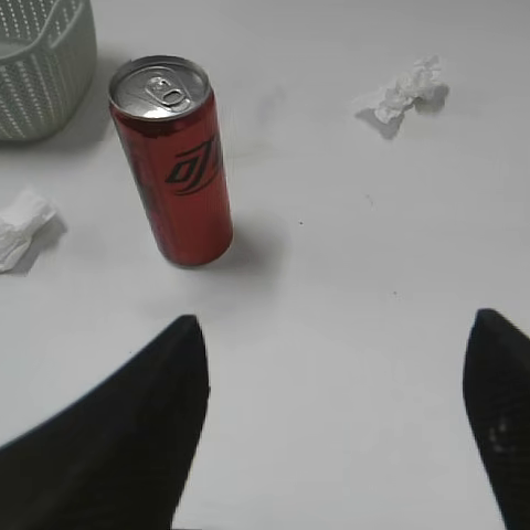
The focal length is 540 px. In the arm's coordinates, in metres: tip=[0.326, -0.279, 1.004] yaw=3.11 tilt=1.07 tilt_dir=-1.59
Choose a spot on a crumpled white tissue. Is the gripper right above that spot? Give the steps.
Crumpled white tissue: at (18, 226)
Going straight down, the gripper lands: below the picture
Gap right in the picture ≈ -0.225 m
Gap up in the picture ≈ 0.193 m
Picture right, in the arm's axes = (cos(yaw), sin(yaw)) = (cos(3.11), sin(3.11)) = (-1.000, 0.032)
Picture up, in the arm's axes = (-sin(yaw), cos(yaw)) = (-0.032, -1.000)
Move = gap right × picture right + gap up × picture up = -0.225 × (-1.000, 0.032) + 0.193 × (-0.032, -1.000) = (0.219, -0.200) m
New position = tip + move = (0.326, -0.279) + (0.219, -0.200) = (0.545, -0.479) m
Length of the move = √(0.219² + (-0.200)²) = 0.297 m
Lined up (within 0.02 m)? 0.297 ≥ 0.02, so no
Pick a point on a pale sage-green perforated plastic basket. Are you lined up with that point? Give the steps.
Pale sage-green perforated plastic basket: at (40, 66)
Going straight down, the gripper lands: below the picture
Gap right in the picture ≈ -0.219 m
Gap up in the picture ≈ 0.302 m
Picture right, in the arm's axes = (cos(yaw), sin(yaw)) = (cos(3.11), sin(3.11)) = (-1.000, 0.032)
Picture up, in the arm's axes = (-sin(yaw), cos(yaw)) = (-0.032, -1.000)
Move = gap right × picture right + gap up × picture up = -0.219 × (-1.000, 0.032) + 0.302 × (-0.032, -1.000) = (0.209, -0.309) m
New position = tip + move = (0.326, -0.279) + (0.209, -0.309) = (0.535, -0.588) m
Length of the move = √(0.209² + (-0.309)²) = 0.373 m
Lined up (within 0.02 m)? 0.373 ≥ 0.02, so no
